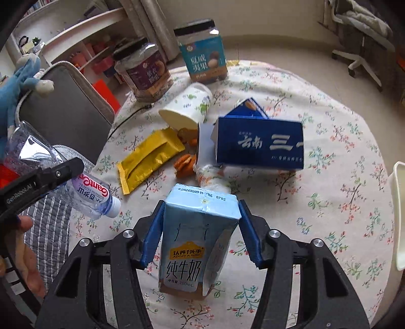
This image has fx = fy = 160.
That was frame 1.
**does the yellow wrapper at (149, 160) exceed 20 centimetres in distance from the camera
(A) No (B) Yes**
B

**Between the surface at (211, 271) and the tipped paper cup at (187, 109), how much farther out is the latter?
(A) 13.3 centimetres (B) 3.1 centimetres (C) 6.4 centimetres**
A

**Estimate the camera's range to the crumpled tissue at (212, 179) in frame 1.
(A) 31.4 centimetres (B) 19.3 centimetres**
B

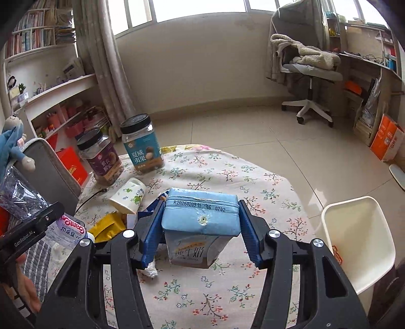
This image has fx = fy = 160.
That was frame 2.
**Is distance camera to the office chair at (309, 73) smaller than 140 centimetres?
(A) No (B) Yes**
B

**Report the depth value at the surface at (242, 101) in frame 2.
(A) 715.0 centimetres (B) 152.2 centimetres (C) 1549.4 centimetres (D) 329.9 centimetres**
B

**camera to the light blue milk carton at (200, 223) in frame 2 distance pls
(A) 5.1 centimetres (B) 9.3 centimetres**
B

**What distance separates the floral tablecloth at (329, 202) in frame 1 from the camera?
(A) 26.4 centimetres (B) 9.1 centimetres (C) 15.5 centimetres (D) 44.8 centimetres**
C

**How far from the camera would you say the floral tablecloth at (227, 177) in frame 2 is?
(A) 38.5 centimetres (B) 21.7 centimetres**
A

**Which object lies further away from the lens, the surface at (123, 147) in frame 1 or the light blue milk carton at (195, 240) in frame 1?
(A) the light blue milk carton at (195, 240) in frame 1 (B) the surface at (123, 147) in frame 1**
B

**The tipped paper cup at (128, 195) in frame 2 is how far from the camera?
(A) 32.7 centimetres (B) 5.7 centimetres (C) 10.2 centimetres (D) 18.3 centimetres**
A

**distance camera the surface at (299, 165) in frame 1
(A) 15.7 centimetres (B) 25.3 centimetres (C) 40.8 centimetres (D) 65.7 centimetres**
A

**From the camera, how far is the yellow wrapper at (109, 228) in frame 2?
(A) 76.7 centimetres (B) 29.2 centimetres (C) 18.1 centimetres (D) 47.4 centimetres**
B

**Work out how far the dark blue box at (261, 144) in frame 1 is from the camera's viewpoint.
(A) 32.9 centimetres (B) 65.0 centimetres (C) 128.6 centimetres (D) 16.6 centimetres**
D

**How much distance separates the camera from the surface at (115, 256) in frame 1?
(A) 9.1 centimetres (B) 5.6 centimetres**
B

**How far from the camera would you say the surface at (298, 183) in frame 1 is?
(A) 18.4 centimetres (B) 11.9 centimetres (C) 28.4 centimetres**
A

